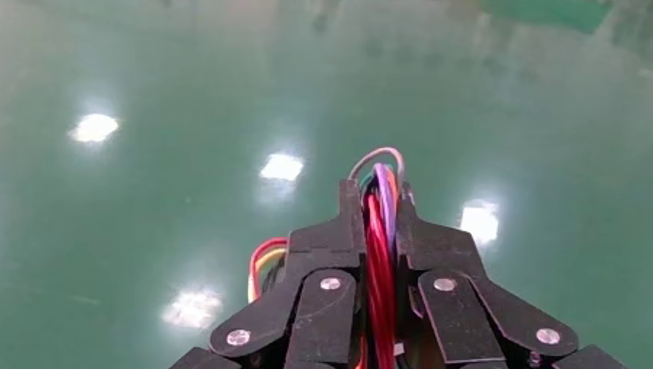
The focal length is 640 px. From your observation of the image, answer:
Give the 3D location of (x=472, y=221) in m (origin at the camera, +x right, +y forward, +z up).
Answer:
(0.501, 2.169, -0.128)

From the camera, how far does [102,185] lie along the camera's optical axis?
2.019 metres

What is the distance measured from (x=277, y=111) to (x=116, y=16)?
1.193m

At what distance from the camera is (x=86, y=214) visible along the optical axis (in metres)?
1.882

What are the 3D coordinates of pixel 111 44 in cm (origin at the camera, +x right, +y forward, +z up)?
(-99.5, 293.7, 64.6)

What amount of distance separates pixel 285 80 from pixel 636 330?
178.4cm

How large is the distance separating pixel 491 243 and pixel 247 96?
48.32 inches

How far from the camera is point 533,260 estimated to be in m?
2.033

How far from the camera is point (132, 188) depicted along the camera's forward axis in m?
2.035

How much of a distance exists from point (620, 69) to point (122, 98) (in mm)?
2846

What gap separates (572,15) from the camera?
454.3 centimetres

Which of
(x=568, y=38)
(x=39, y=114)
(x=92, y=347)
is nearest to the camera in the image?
(x=92, y=347)

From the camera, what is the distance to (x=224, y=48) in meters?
3.098

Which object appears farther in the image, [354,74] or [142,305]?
[354,74]

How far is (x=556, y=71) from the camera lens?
353.7 centimetres

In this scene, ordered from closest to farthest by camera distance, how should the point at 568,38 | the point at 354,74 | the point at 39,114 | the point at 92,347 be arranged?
the point at 92,347 → the point at 39,114 → the point at 354,74 → the point at 568,38

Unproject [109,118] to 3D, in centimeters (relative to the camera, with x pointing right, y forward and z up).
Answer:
(-81.2, 237.8, 24.6)

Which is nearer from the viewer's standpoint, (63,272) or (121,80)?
(63,272)

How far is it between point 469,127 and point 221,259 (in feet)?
4.685

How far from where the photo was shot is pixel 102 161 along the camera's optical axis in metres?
2.124

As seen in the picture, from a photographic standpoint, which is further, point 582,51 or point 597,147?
point 582,51

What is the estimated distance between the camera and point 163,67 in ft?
9.263

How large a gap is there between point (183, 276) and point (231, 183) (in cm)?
49.8
